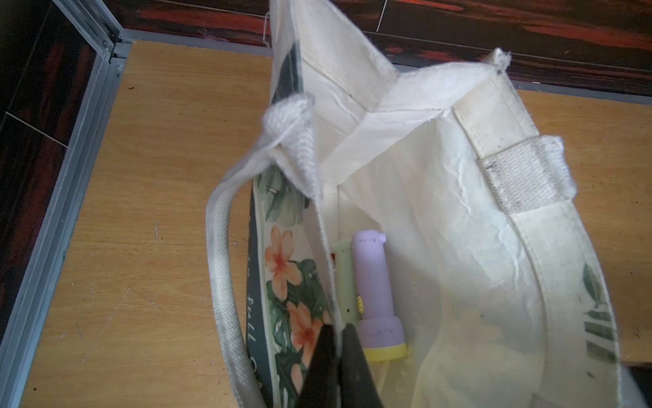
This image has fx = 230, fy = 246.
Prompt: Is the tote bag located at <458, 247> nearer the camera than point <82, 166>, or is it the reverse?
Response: tote bag located at <458, 247>

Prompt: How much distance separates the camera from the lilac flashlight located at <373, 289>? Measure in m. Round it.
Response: 0.23

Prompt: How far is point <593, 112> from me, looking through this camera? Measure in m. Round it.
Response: 0.48

